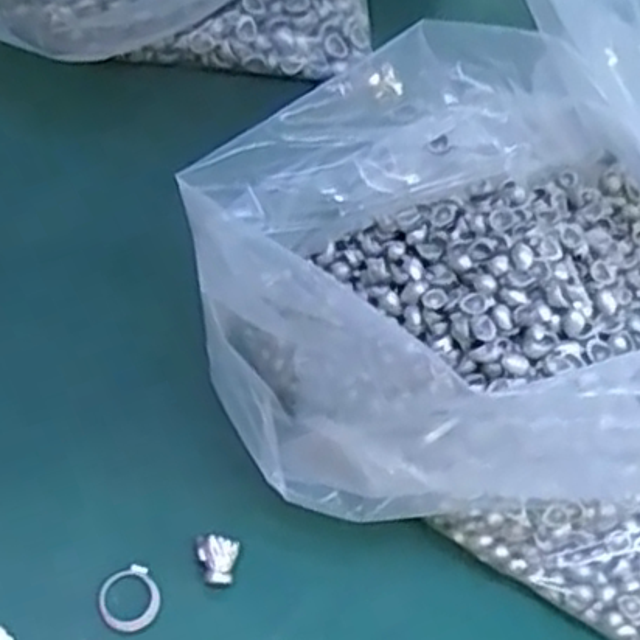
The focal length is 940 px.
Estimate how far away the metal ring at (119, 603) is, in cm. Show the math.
Edges: (132, 564), (132, 635)
True span ≈ 2.4 cm
Span in the image = 635 − 564 = 71 px
Distance from the camera = focal length × true span / span in the image = 940 × 2.4 / 71 = 31.8 cm
